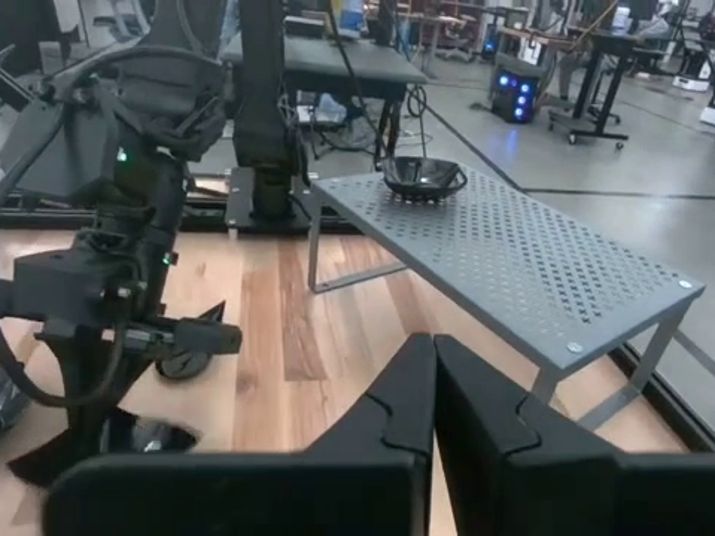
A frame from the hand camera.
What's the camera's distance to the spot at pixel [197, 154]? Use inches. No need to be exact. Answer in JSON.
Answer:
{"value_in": 14}
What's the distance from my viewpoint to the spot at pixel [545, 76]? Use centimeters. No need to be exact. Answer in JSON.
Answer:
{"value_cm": 464}
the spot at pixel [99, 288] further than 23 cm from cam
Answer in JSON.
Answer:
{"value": true}
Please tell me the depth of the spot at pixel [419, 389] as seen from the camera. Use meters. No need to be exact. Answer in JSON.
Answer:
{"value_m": 0.08}
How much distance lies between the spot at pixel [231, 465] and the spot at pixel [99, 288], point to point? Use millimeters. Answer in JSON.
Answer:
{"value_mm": 296}
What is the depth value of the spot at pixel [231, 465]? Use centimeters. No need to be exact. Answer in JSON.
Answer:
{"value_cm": 4}
